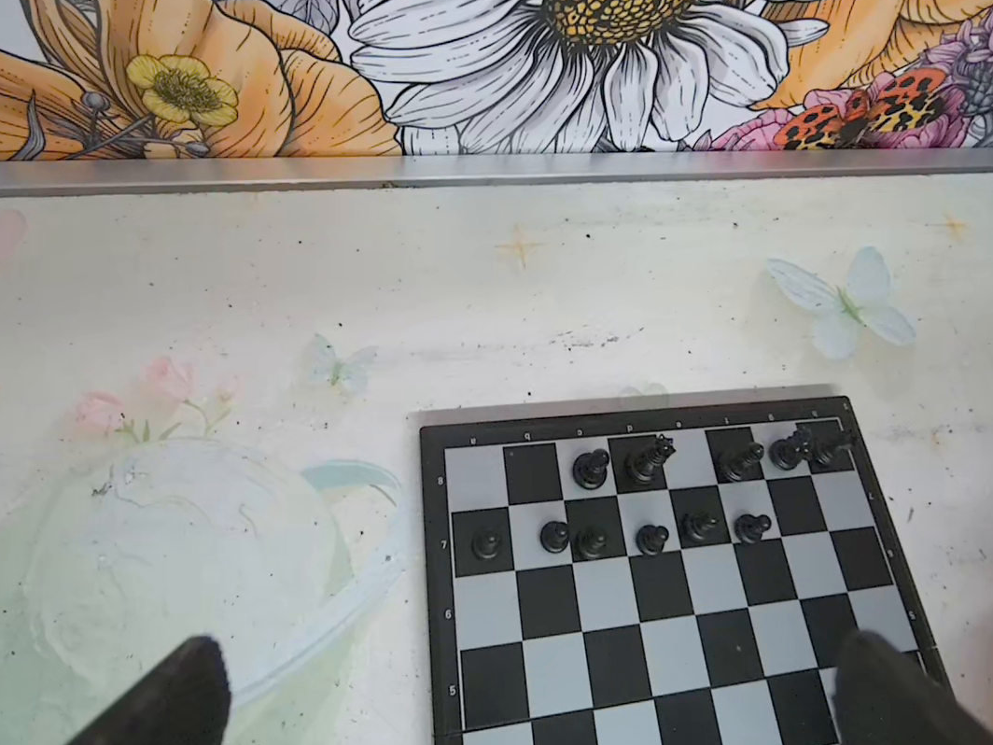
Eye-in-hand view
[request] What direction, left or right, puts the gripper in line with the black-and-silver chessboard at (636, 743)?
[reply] Right.
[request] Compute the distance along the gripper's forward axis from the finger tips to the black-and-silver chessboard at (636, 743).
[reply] About 5.0in.
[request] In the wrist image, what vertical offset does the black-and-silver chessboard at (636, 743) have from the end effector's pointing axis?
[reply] Down 8.9in.
